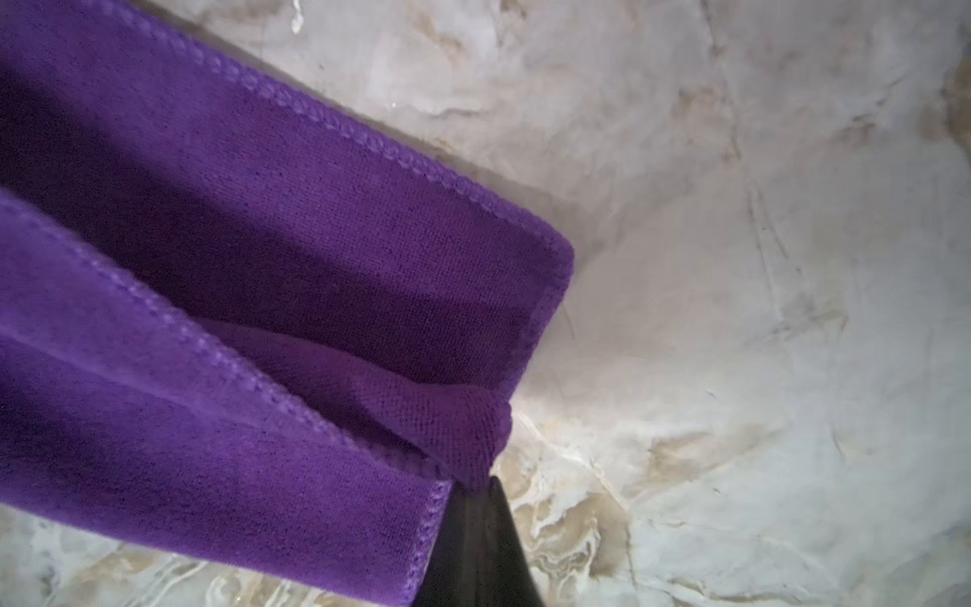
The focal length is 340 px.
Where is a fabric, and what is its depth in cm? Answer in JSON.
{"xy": [278, 304], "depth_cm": 10.8}
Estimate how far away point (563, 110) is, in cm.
10.6
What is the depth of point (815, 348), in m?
0.13
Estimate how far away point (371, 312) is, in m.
0.11
